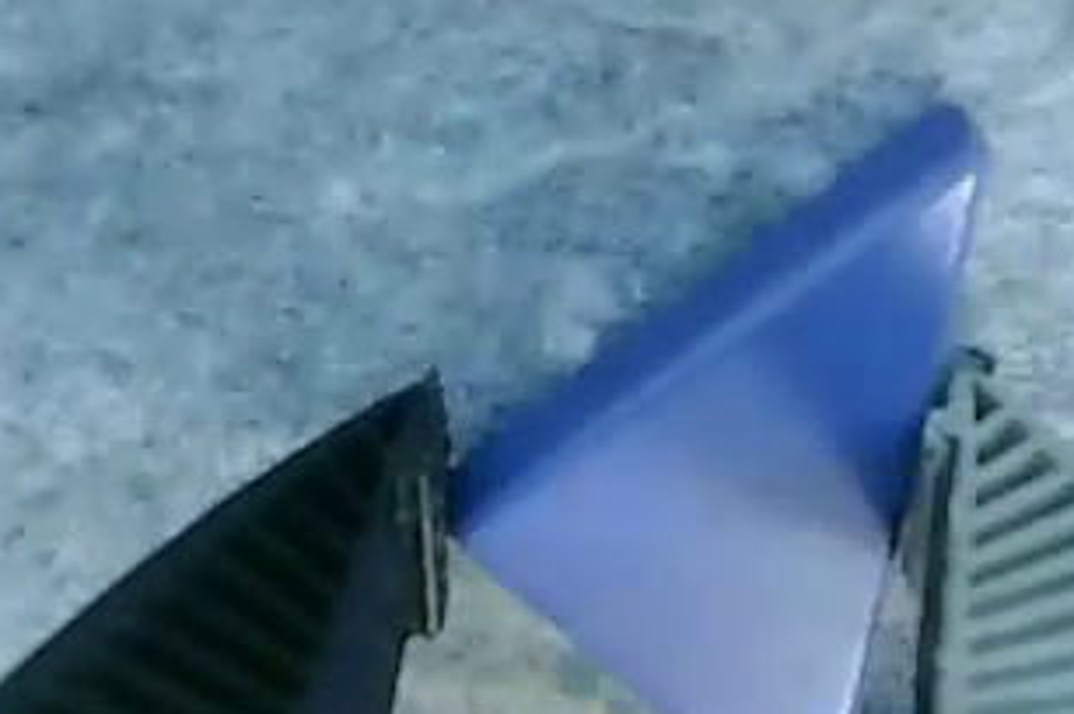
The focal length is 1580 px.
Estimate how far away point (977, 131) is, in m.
0.11
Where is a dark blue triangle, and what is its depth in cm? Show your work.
Position in the image: (722, 498)
Edge pixels: (559, 383), (906, 478)
Size in the image = sqrt((906 - 559)^2 + (478 - 383)^2) = 360 px
True size: about 2.6 cm
Distance = focal length * true size / size in the image = 1580 * 2.6 / 360 = 11.4 cm
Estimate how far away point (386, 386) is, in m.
0.12
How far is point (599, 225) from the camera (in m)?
0.11
